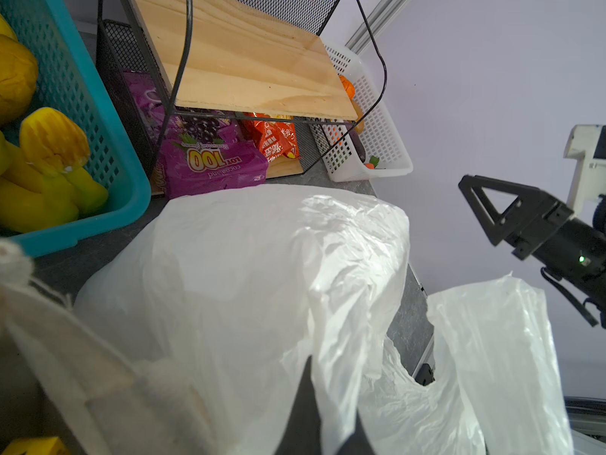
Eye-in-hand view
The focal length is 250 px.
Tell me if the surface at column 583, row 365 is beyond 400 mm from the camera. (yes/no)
Yes.
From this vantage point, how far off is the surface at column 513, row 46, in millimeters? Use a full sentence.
Measured from the camera, the surface at column 513, row 46 is 500 mm away.
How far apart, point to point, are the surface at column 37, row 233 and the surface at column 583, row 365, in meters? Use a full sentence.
The distance of the surface at column 37, row 233 from the surface at column 583, row 365 is about 0.941 m.
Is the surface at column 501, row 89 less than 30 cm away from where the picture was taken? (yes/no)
No.
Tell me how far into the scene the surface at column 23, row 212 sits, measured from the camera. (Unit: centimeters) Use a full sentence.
In camera coordinates, the surface at column 23, row 212 has a depth of 22.5 cm.
